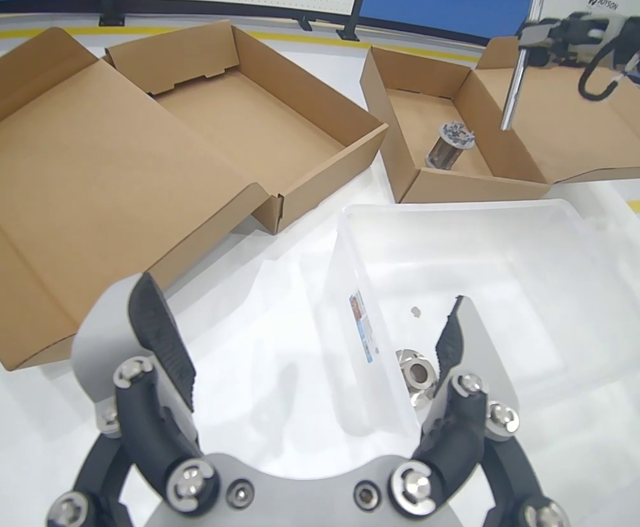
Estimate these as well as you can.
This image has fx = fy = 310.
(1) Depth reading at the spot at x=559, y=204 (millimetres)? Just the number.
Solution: 372
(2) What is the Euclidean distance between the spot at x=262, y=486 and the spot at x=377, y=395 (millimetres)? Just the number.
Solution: 218
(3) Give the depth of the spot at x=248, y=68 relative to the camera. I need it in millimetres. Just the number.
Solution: 503
